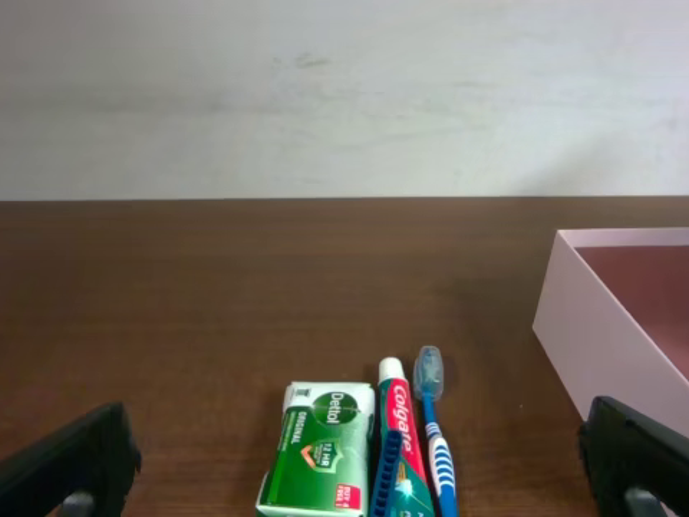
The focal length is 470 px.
- Is the spot at pixel (142, 490) further away from the camera than the spot at pixel (244, 162)?
(a) Yes (b) No
- b
- Is the spot at pixel (510, 94) further away from the camera than the spot at pixel (260, 328)?
(a) No (b) Yes
- b
- Is the spot at pixel (353, 467) further away from the camera than the spot at pixel (349, 125)?
(a) No (b) Yes
- a
- How far apart, point to point, are the spot at pixel (349, 125) and the spot at pixel (353, 467)?
(a) 0.43 m (b) 0.21 m (c) 0.86 m
- a
- From the viewpoint of this shot, is the spot at pixel (185, 191) under 0.9 m away?
(a) Yes (b) No
- a
- I'd like to know the distance between the spot at pixel (244, 162) and the spot at pixel (260, 328).
(a) 0.13 m (b) 0.58 m (c) 0.28 m (d) 1.24 m
- c
